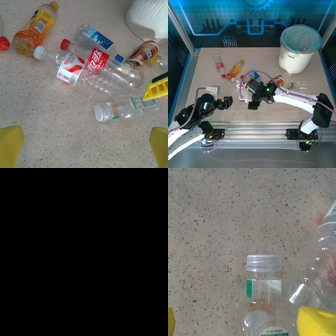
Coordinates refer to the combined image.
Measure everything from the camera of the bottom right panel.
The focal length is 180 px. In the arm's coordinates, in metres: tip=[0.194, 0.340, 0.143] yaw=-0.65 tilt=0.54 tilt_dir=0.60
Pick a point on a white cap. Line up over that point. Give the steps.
White cap: at (264, 263)
Spot straight below the gripper: (216, 282)
Offset right in the image ≈ 0.048 m
Offset up in the image ≈ 0.025 m
Image right, in the arm's axes = (cos(yaw), sin(yaw)) = (cos(-0.65), sin(-0.65)) = (0.796, -0.605)
Image up, in the arm's axes = (-sin(yaw), cos(yaw)) = (0.605, 0.796)
Move = offset right × image right + offset up × image up = 0.048 × (0.796, -0.605) + 0.025 × (0.605, 0.796) = (0.053, -0.009) m
Goal = tip + move = (0.194, 0.340) + (0.053, -0.009) = (0.247, 0.331) m
Distance to move = √(0.053² + (-0.009)²) = 0.054 m
Lined up before moving (within 0.02 m)? 0.054 ≥ 0.02, so no
